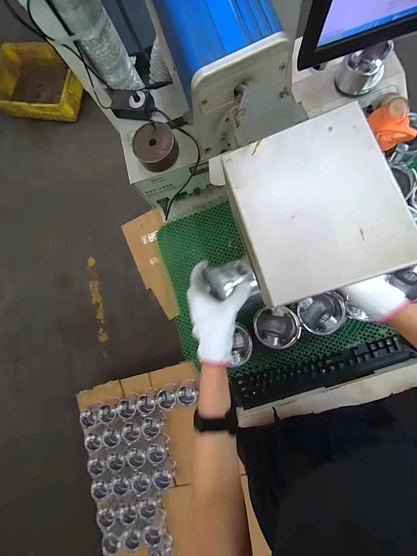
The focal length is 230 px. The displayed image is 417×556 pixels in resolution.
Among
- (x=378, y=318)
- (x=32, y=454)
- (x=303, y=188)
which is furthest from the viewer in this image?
(x=32, y=454)

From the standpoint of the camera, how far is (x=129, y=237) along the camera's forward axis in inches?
59.47

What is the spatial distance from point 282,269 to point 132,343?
1.714 meters

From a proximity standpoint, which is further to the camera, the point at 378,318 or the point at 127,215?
the point at 127,215

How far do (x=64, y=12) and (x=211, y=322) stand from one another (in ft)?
1.943

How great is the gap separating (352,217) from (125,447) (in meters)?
1.354

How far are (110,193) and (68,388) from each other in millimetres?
1597

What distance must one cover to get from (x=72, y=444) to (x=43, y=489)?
0.729ft

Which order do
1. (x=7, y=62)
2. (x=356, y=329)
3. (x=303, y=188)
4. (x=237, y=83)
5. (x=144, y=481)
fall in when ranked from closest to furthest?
(x=303, y=188)
(x=237, y=83)
(x=356, y=329)
(x=144, y=481)
(x=7, y=62)

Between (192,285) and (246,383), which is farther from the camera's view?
(246,383)

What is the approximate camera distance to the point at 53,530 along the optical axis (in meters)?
1.260

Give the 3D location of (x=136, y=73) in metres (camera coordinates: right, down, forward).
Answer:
(-0.177, -0.507, 0.574)

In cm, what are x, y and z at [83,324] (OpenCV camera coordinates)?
(-79.8, 29.5, 148.1)

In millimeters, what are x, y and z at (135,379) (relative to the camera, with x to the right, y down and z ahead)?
(-365, 512, 1169)

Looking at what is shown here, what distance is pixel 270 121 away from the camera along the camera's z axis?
0.168 meters

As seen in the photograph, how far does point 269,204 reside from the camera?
6.06 inches

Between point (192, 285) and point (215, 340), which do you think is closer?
point (215, 340)

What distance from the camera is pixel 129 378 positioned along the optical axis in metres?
1.178

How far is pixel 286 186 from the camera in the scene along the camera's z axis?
0.500ft

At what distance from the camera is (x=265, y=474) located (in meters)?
0.439

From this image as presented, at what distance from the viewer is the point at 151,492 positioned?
104.1cm

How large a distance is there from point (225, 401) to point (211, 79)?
384 mm

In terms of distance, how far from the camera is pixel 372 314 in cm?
33.7
